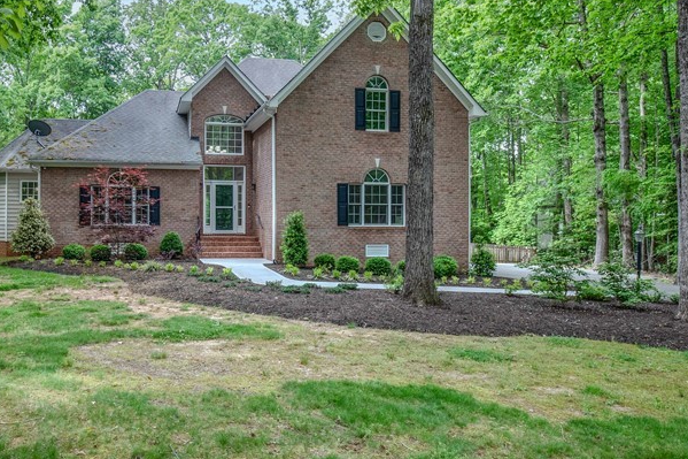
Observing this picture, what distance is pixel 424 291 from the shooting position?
9234 mm

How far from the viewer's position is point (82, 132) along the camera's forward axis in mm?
15536

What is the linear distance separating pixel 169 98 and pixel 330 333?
15117mm

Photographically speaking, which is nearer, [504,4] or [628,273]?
[628,273]

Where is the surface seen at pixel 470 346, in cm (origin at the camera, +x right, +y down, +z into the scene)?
(143, 141, 661)

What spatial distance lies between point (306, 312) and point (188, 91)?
38.4ft

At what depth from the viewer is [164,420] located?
3447mm

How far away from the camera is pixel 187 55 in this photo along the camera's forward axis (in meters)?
28.2

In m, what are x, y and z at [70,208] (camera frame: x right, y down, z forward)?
(-8.72, -0.66, 14.65)

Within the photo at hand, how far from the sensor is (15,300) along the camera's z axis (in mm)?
7583

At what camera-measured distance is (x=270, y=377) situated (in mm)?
4686

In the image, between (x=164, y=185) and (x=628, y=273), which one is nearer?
(x=628, y=273)

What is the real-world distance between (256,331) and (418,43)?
5.79 metres

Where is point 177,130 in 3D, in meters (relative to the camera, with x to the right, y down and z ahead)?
(-5.96, -3.51, 16.97)

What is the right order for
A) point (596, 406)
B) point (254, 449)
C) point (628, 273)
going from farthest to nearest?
point (628, 273) > point (596, 406) > point (254, 449)

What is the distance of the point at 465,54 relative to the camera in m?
23.3

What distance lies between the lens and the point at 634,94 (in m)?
21.4

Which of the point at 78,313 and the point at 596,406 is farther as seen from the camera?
the point at 78,313

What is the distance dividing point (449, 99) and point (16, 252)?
14.4m

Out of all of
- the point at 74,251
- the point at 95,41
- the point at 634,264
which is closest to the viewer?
the point at 74,251

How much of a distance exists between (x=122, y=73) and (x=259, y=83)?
14.1 metres

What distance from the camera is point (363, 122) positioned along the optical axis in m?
16.0

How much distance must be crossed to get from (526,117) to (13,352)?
23.6 meters
